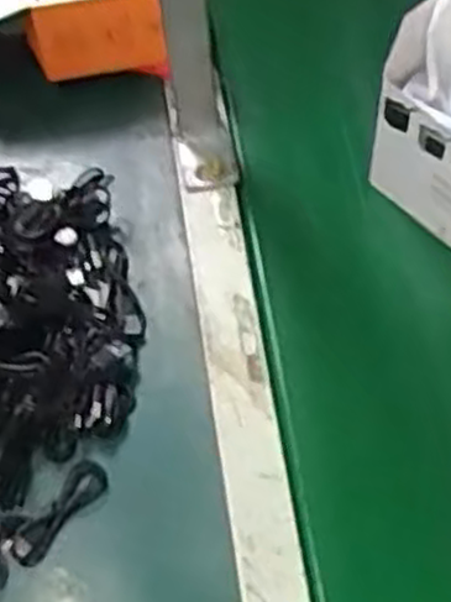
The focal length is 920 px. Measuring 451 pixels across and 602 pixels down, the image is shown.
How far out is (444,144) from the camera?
576 mm

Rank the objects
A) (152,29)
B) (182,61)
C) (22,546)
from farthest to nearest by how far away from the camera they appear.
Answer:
(152,29)
(182,61)
(22,546)

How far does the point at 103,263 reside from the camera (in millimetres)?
642

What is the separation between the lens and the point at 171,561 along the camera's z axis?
1.798ft

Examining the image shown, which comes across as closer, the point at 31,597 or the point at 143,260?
the point at 31,597

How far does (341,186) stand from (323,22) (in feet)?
0.598

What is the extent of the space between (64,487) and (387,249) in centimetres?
28.3

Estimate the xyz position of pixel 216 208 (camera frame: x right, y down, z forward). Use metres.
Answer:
(-0.006, -0.065, 0.663)

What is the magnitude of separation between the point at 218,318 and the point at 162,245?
0.073 meters

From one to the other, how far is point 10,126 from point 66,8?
10.5 cm

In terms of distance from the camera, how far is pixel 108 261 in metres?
0.642

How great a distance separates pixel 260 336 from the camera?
2.015 feet

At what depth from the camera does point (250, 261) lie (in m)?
0.643

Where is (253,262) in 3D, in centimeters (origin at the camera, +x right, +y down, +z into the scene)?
(2.0, -2.6, 64.3)

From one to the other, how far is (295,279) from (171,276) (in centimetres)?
9.6

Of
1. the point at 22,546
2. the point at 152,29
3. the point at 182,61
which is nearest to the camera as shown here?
the point at 22,546

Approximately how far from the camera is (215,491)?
1.845ft

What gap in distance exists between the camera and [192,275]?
2.094 ft

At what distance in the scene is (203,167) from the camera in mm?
684

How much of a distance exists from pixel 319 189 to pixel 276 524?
261 mm

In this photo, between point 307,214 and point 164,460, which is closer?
point 164,460

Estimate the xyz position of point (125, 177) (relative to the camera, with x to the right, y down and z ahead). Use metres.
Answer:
(-0.072, -0.089, 0.685)
